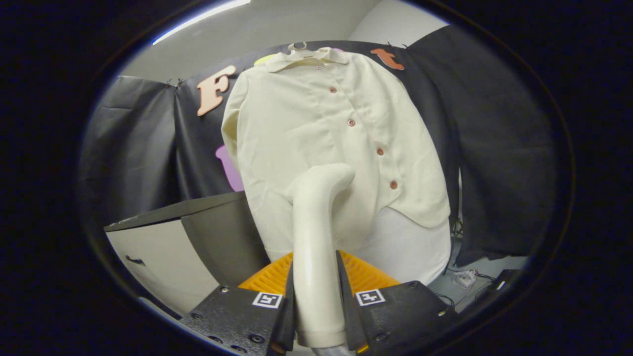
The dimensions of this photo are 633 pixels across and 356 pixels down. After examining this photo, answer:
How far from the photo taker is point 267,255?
25.8 cm

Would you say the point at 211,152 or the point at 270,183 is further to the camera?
the point at 211,152

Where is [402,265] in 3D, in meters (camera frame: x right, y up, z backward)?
(0.164, -0.187, -0.255)

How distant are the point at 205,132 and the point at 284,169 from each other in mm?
644

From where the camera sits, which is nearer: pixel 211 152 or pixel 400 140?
pixel 400 140

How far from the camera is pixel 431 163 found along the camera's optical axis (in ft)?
0.89

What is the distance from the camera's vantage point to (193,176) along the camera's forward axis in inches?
23.47

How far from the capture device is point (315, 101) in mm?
283

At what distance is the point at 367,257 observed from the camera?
0.854 ft

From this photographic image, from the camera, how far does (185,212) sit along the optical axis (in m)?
0.11

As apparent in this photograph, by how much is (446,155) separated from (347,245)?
792mm

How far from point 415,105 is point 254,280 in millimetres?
963

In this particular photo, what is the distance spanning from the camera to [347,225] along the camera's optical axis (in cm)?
26.3

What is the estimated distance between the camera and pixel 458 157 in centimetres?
66.0

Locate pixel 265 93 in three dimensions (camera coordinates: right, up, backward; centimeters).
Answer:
(-11.8, 22.4, -28.1)

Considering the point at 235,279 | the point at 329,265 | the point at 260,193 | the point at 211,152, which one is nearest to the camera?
the point at 329,265

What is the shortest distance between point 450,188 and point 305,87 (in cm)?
89.1
